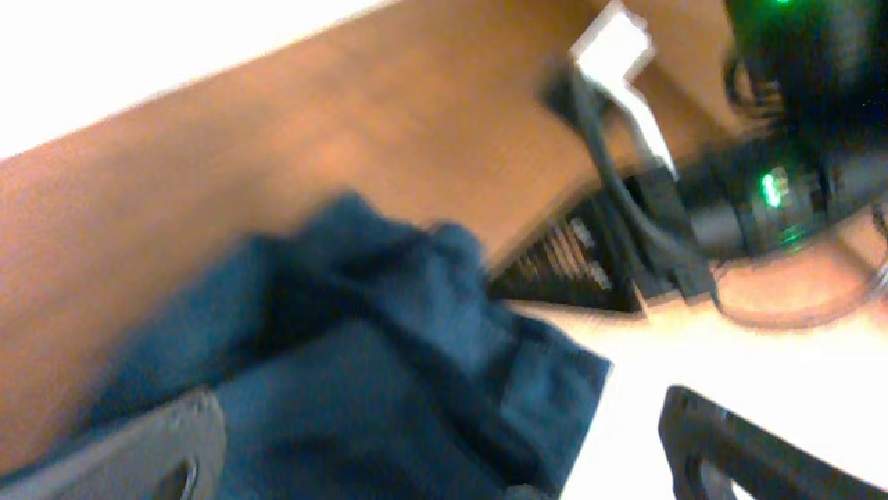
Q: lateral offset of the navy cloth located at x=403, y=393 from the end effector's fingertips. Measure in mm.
29 to the left

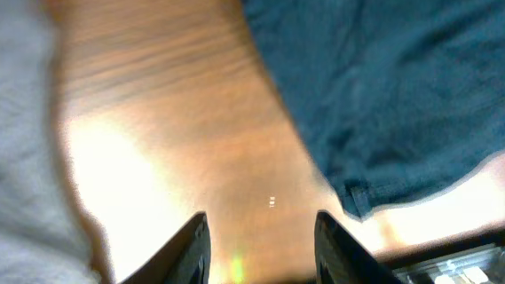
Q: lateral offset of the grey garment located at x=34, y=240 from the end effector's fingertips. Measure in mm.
178 to the left

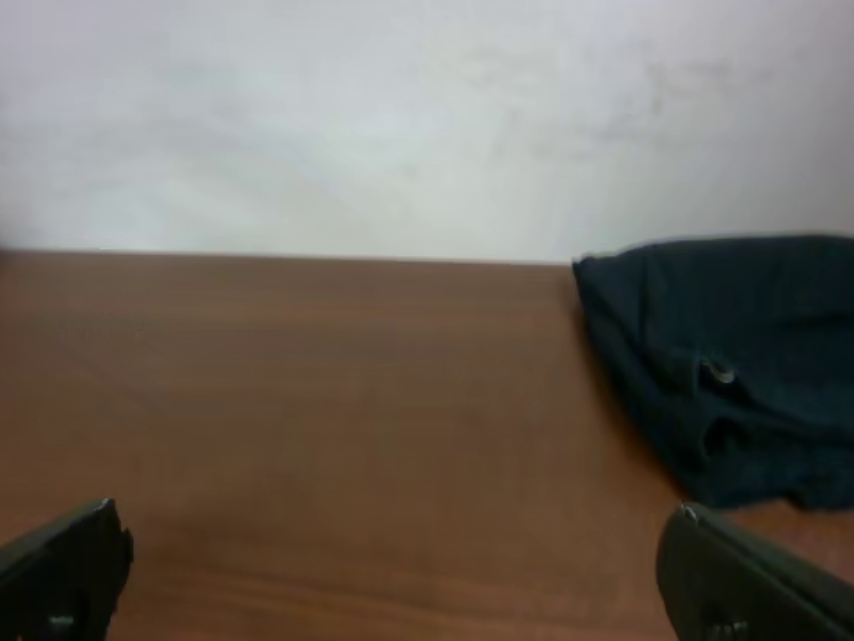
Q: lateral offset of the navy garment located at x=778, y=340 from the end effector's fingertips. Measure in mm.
264 to the right

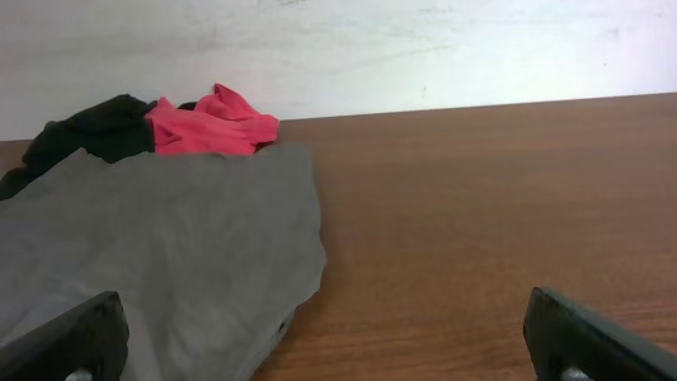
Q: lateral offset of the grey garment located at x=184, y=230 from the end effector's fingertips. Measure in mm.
119 to the left

